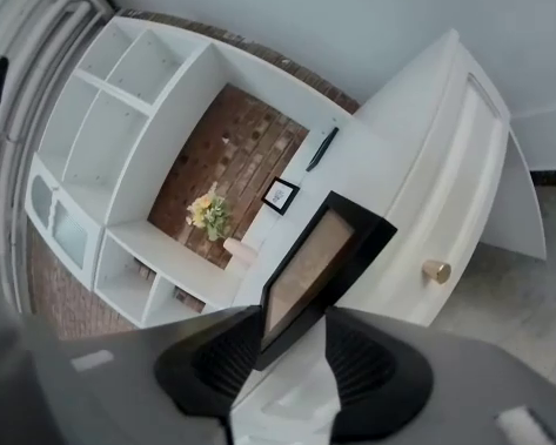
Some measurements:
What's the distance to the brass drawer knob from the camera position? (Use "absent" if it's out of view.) about 120 mm
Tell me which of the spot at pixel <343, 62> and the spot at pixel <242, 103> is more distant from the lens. the spot at pixel <242, 103>
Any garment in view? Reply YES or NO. NO
